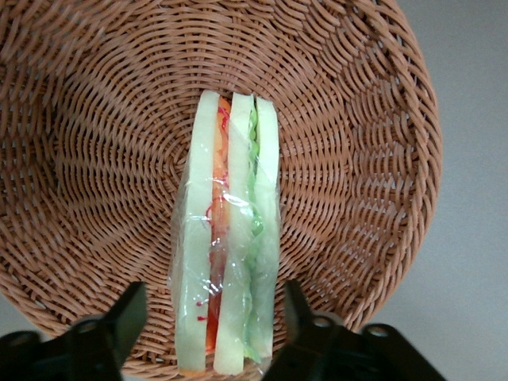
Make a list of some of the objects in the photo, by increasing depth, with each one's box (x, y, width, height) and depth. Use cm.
- wrapped sandwich: [171, 90, 109, 285]; 14.6 cm
- brown wicker basket: [0, 0, 442, 379]; 20.9 cm

